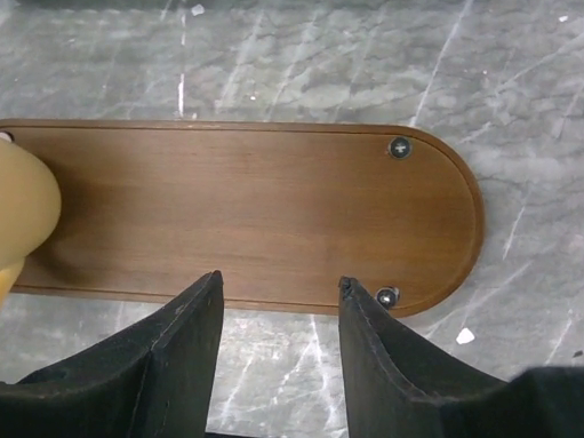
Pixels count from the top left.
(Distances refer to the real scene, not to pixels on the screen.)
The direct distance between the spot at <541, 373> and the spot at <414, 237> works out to 22.9 cm.
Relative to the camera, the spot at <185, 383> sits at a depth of 10.0 cm.
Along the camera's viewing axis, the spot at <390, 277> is 26.0 cm out.
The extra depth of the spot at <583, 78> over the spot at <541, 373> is 23.2 cm.
